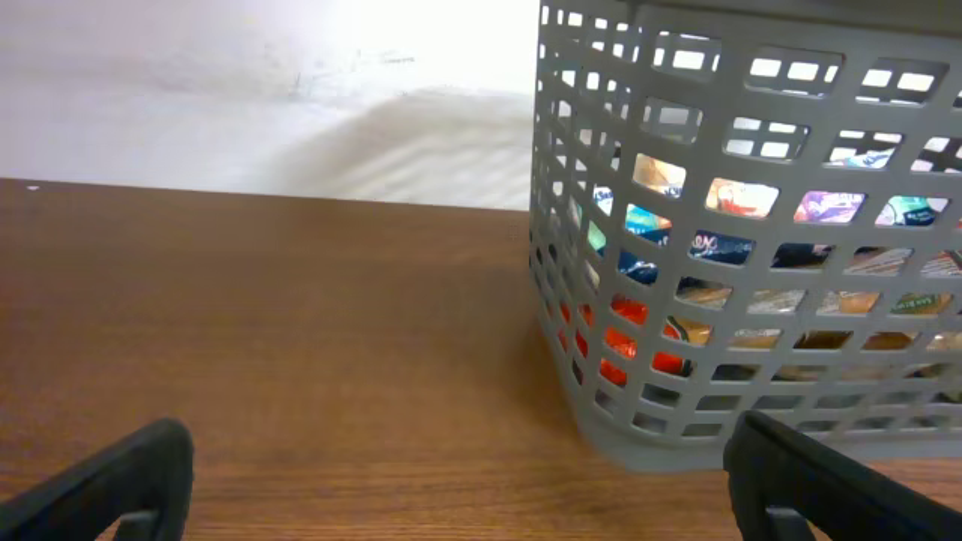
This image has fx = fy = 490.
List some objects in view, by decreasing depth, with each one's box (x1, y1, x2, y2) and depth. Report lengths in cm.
- gray plastic basket: [531, 0, 962, 470]; 26.1 cm
- colorful snack package: [558, 298, 690, 386]; 25.3 cm

